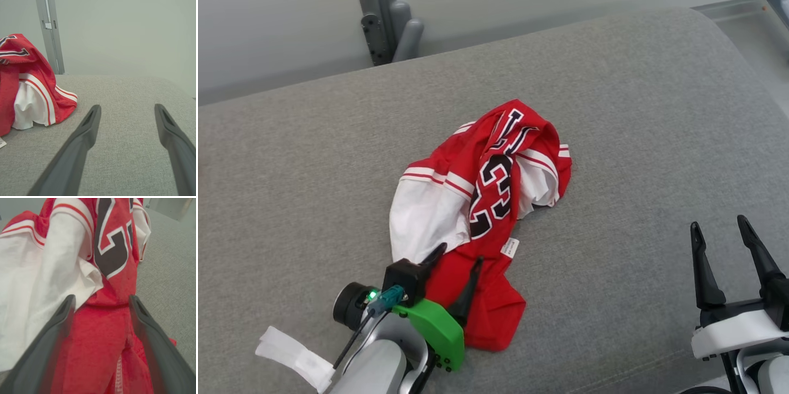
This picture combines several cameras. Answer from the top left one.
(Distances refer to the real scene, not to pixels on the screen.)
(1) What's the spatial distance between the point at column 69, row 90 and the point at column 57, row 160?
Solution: 31.2 centimeters
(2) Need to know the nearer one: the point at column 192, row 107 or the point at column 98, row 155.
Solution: The point at column 98, row 155
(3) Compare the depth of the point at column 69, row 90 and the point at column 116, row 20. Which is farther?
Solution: The point at column 116, row 20
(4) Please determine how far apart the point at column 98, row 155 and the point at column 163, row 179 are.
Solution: 10.3 centimeters
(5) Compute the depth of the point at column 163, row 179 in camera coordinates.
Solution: 17.8 centimeters
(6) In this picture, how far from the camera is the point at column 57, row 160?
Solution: 6.6 centimeters
